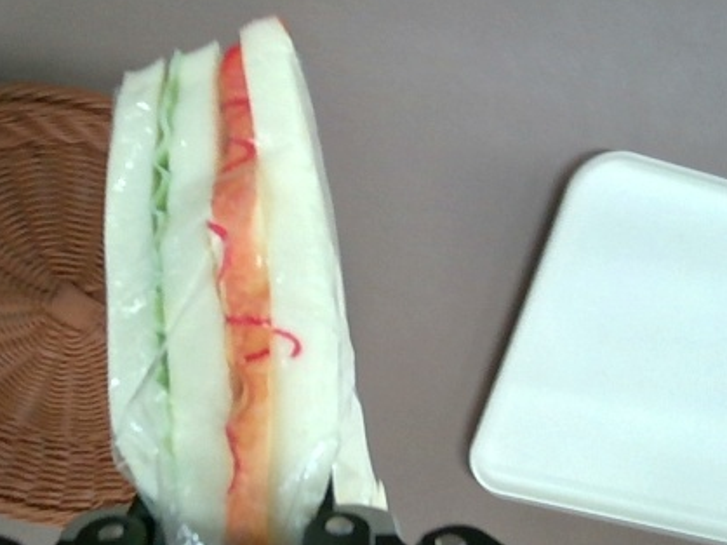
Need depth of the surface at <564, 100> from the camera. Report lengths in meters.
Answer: 0.439 meters
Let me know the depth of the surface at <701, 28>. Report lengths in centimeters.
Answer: 43.1 centimeters
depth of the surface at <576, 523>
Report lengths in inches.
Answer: 21.5 inches
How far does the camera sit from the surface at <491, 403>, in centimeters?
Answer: 50.1 centimeters
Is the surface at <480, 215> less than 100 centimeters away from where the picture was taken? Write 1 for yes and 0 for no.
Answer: 1
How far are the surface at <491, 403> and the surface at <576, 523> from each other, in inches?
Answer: 5.3 inches
